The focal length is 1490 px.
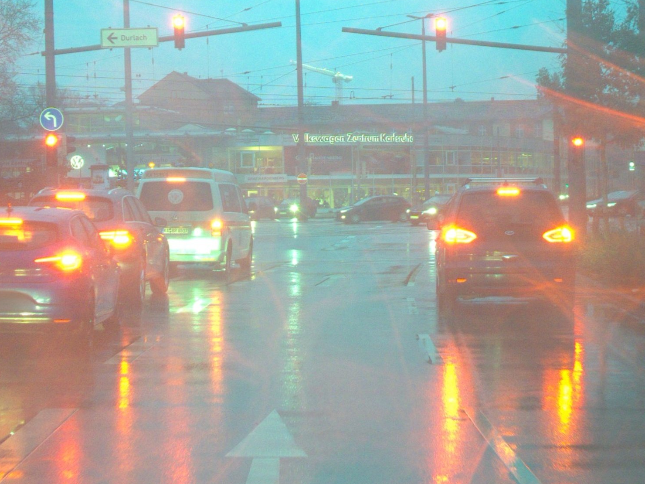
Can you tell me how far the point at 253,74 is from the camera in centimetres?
3913

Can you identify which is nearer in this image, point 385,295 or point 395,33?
point 385,295

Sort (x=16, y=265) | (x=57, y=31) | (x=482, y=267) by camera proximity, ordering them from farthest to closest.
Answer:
1. (x=57, y=31)
2. (x=482, y=267)
3. (x=16, y=265)

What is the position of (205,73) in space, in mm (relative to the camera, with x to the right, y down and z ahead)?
(-3061, -4385, 39264)

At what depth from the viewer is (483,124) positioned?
19.3 meters

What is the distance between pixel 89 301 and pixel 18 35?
1004 inches

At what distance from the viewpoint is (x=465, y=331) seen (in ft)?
63.7

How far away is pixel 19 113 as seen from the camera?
3887 centimetres

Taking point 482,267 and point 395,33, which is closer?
point 482,267

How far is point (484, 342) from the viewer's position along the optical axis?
19.4 m

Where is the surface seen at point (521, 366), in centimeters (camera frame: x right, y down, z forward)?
(257, 160, 1933)

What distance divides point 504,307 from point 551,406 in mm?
1396

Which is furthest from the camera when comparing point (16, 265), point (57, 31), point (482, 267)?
point (57, 31)

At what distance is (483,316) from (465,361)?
0.63 m

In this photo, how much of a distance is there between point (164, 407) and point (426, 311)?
68.7ft

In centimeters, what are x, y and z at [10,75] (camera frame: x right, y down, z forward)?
(-809, -429, 3871)

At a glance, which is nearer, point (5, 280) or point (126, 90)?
point (5, 280)

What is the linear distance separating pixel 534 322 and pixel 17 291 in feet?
25.3

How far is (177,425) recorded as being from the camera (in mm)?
39498

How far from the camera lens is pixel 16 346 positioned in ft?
46.7

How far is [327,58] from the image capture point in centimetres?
3940

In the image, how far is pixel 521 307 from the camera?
63.4ft

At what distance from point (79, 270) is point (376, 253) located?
594 centimetres
